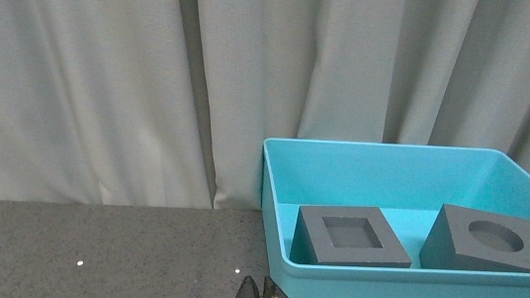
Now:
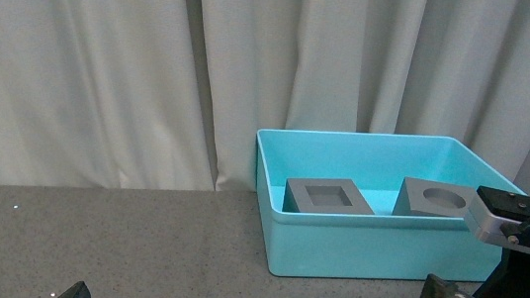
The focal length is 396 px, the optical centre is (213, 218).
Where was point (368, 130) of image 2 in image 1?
[398, 136]
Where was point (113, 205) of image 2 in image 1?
[91, 227]
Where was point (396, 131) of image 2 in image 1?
[431, 137]
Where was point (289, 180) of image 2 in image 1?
[302, 209]
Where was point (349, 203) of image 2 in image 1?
[378, 243]
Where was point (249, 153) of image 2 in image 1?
[254, 166]
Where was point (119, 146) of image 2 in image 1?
[98, 156]
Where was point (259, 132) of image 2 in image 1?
[266, 141]
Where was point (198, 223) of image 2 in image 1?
[191, 252]
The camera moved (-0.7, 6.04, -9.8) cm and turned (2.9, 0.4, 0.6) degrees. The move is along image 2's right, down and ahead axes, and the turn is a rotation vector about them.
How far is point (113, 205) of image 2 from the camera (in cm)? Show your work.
In image 1: (91, 227)
Lens distortion: small
With the camera's turn undone = (91, 227) rotated by (-2.9, -0.4, -0.6) degrees = (88, 248)
Parallax in y = 248 - 205 = 43 px
Pixels from centre = 248 - 218 = 30 px
Depth = (focal length * move down - pixels from centre * move ahead) / parallax = (396 * 6.04 - 30 * (-9.8)) / 43 = (2391.84 - (-294)) / 43 = 2685.84 / 43 = 62.5 cm
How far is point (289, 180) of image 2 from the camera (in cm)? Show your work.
In image 1: (302, 209)
Lens distortion: small
With the camera's turn undone = (302, 209) rotated by (-2.9, -0.4, -0.6) degrees = (299, 228)
Parallax in y = 228 - 180 = 48 px
Pixels from centre = 228 - 218 = 10 px
Depth = (focal length * move down - pixels from centre * move ahead) / parallax = (396 * 6.04 - 10 * (-9.8)) / 48 = (2391.84 - (-98)) / 48 = 2489.84 / 48 = 51.9 cm
